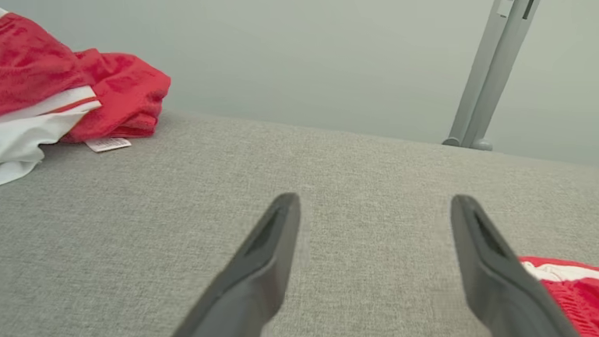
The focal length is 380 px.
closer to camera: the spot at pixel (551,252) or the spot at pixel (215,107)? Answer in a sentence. The nearer to the camera, of the spot at pixel (551,252) and the spot at pixel (215,107), is the spot at pixel (551,252).
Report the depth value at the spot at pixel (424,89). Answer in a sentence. The spot at pixel (424,89) appears at a camera distance of 65.6 cm.
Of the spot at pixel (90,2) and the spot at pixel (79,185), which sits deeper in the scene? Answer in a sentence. Of the spot at pixel (90,2) and the spot at pixel (79,185), the more remote from the camera is the spot at pixel (90,2).
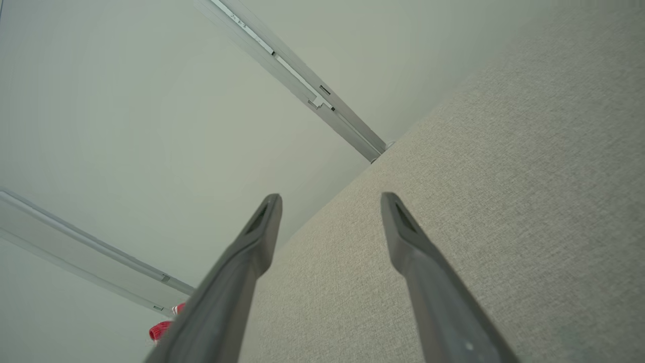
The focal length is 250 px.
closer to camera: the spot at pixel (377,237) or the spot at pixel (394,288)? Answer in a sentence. The nearer to the camera, of the spot at pixel (377,237) and the spot at pixel (394,288), is the spot at pixel (394,288).
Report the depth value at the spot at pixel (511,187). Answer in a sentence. The spot at pixel (511,187) appears at a camera distance of 21.4 cm.
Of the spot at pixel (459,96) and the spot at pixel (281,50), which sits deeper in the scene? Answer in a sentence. Of the spot at pixel (459,96) and the spot at pixel (281,50), the more remote from the camera is the spot at pixel (281,50).
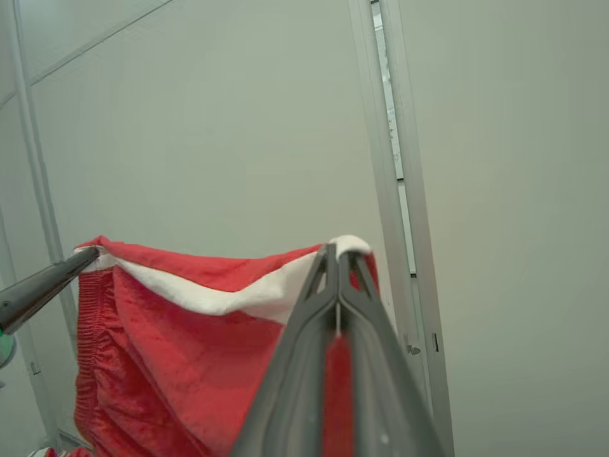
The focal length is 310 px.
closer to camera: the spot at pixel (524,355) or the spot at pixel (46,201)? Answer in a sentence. The nearer to the camera, of the spot at pixel (524,355) and the spot at pixel (46,201), is the spot at pixel (524,355).
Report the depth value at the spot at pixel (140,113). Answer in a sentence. The spot at pixel (140,113) appears at a camera distance of 77.4 cm.
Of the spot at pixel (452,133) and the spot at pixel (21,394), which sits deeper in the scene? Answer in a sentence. Of the spot at pixel (452,133) and the spot at pixel (21,394), the more remote from the camera is the spot at pixel (21,394).
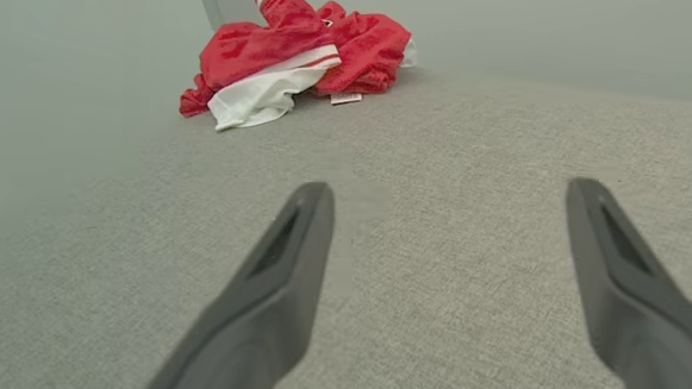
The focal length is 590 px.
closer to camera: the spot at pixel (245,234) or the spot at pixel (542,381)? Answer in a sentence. The nearer to the camera, of the spot at pixel (245,234) and the spot at pixel (542,381), is the spot at pixel (542,381).
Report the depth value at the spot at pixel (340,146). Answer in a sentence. The spot at pixel (340,146) appears at a camera distance of 43.0 cm.
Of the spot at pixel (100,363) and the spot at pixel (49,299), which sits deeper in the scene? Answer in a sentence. Of the spot at pixel (100,363) and the spot at pixel (49,299), the more remote from the camera is the spot at pixel (49,299).
